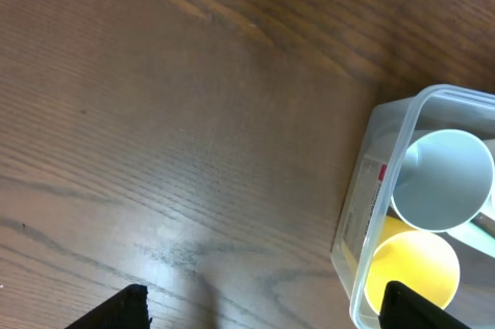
remaining stroke from fingertips to the yellow cup at x=416, y=261 - 15.3 cm
sideways alignment to the yellow cup at x=416, y=261 - 13.2 cm to the right
